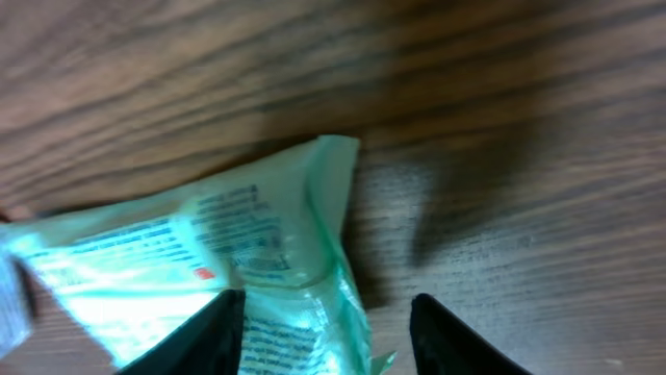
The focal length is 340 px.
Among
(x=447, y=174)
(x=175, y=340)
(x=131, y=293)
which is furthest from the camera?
(x=131, y=293)

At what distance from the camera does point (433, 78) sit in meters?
0.077

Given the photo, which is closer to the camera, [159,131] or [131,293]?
[159,131]

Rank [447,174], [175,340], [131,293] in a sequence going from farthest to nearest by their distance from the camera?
[131,293] > [447,174] > [175,340]

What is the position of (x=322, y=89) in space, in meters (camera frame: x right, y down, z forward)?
(-0.002, -0.024, 0.083)

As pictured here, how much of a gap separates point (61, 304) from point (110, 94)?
119 mm

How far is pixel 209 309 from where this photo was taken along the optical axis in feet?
0.257

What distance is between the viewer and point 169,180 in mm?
106

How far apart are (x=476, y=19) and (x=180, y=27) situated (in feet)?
0.224

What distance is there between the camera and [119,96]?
0.095 m

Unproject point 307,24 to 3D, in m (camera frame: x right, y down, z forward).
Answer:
(-0.005, -0.037, 0.076)

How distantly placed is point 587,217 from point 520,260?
2.0cm

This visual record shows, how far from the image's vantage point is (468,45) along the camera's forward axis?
2.83 inches

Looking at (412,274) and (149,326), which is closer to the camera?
(412,274)

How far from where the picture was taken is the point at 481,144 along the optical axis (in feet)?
0.268

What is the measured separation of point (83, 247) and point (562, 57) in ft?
0.491

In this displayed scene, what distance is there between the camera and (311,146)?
0.089 meters

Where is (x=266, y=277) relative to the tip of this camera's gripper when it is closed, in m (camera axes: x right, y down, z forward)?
(-0.019, -0.008, 0.005)

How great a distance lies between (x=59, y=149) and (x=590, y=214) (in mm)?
158

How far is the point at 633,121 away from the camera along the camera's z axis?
0.073 metres

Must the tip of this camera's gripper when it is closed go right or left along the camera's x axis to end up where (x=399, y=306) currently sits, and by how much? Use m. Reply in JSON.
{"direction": "right", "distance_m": 0.023}

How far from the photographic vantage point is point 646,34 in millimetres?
65

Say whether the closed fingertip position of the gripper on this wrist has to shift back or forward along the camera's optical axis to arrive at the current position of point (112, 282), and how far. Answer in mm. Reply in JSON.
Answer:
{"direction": "forward", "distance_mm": 24}

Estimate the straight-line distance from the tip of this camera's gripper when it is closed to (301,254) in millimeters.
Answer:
17

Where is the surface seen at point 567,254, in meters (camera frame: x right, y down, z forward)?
(0.065, 0.019, 0.091)

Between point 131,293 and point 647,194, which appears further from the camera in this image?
point 131,293
